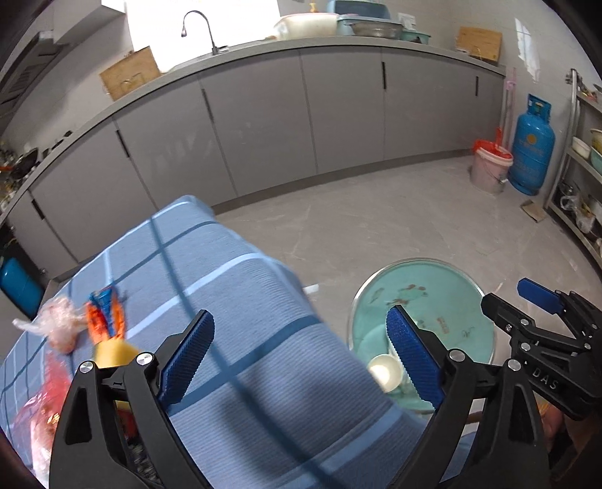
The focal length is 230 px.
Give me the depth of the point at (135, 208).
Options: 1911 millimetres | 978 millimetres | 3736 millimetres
978 millimetres
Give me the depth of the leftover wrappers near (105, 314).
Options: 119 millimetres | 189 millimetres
189 millimetres
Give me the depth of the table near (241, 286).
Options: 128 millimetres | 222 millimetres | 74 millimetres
222 millimetres
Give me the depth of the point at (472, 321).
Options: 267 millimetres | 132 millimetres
267 millimetres
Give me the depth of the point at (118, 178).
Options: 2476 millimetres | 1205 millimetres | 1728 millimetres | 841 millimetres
841 millimetres
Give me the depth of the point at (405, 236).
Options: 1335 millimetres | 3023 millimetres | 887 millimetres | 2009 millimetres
887 millimetres
